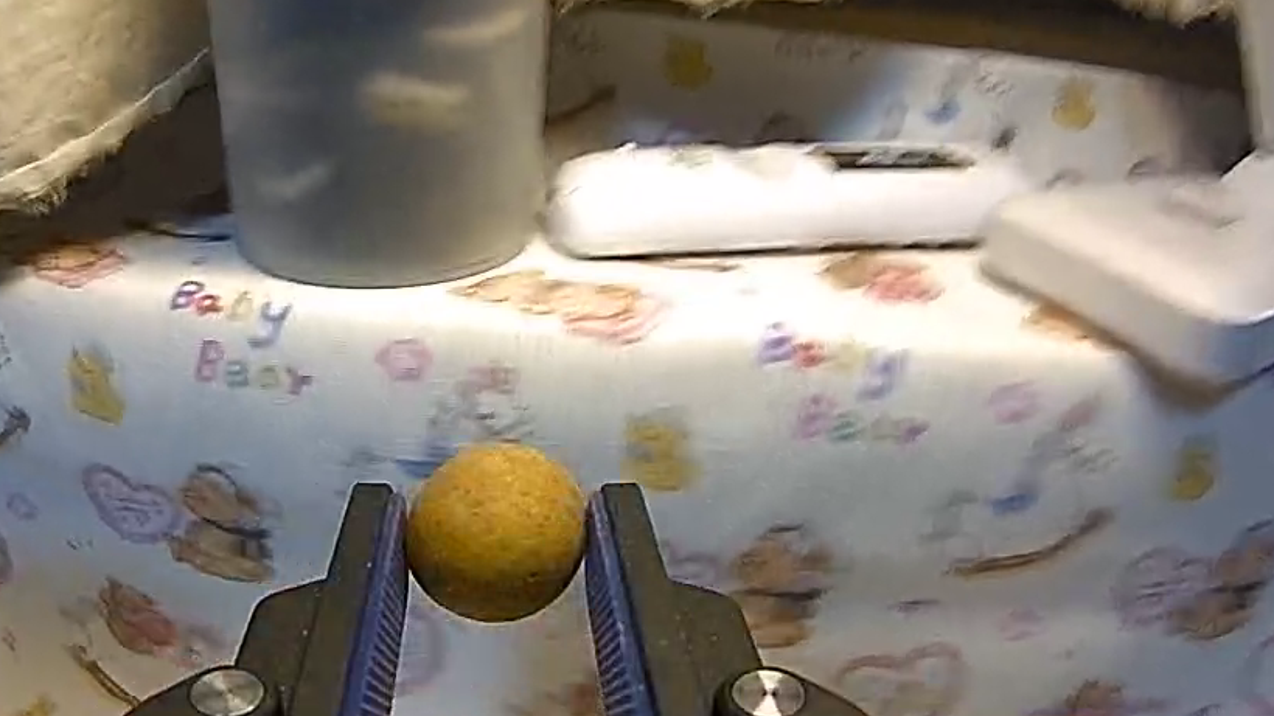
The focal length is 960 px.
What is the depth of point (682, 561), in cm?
20.5
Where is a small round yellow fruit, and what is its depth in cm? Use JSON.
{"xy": [499, 510], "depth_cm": 11.6}
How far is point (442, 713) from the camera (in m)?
0.231
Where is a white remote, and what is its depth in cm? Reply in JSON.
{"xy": [647, 194], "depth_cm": 23.7}
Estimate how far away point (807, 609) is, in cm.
20.5
